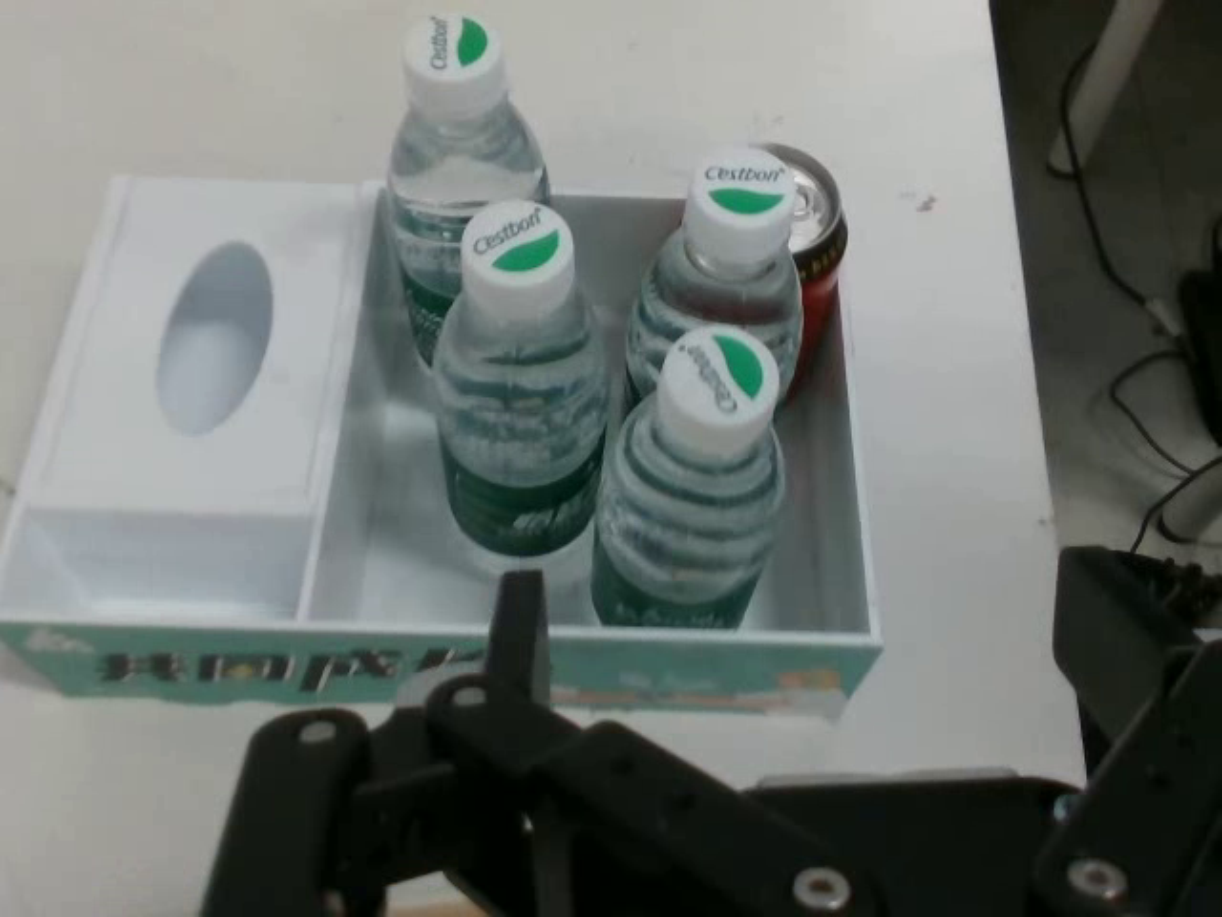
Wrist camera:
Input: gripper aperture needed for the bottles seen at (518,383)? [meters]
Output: 0.057 meters.
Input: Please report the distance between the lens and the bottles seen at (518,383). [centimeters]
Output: 35.1 centimeters.
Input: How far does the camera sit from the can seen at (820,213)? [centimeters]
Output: 42.9 centimeters.
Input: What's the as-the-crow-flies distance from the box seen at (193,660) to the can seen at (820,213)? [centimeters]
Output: 27.6 centimeters.
